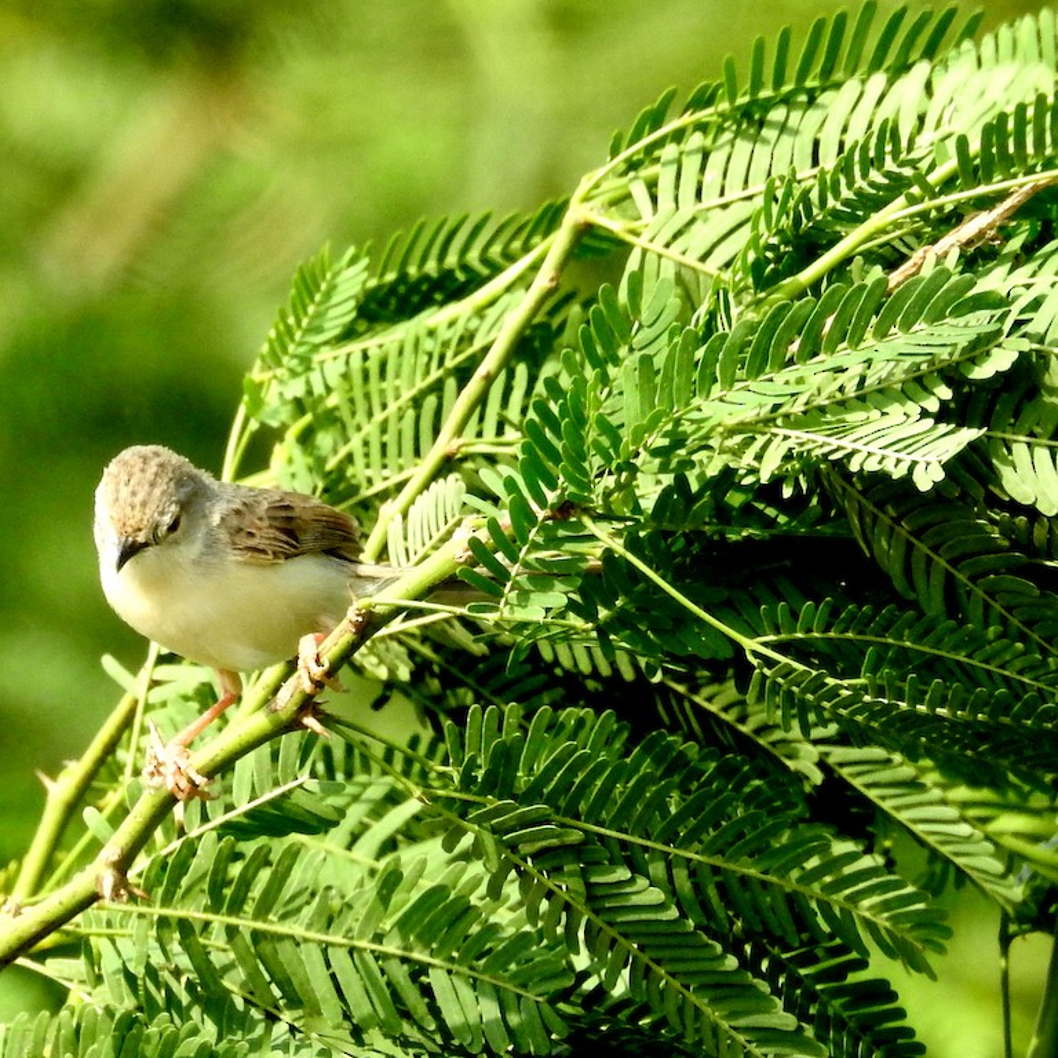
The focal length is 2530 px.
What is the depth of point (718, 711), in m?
0.433
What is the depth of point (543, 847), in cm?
40.2
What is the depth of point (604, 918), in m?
0.401
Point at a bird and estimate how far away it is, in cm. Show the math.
Location: (221, 577)
Edge pixels: (138, 445), (313, 686)
Apparent span = √((313 − 138)² + (686 − 445)²) = 298 px
Physical span ≈ 6.9 cm
Depth = focal length × physical span / apparent span = 2530 × 6.9 / 298 = 58.6 cm
